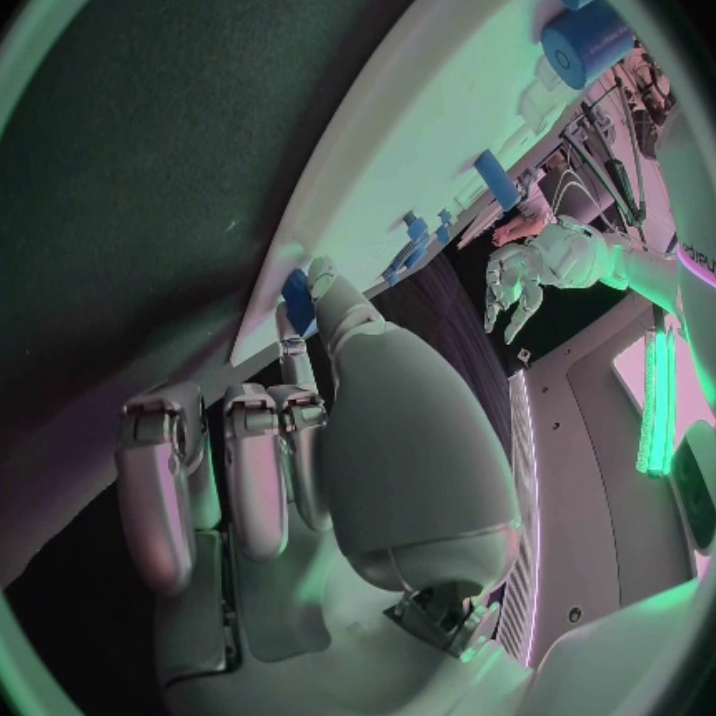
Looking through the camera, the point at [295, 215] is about 8.4 centimetres away.
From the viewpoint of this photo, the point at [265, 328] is 15.8 centimetres away.
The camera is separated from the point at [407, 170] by 8.4 centimetres.
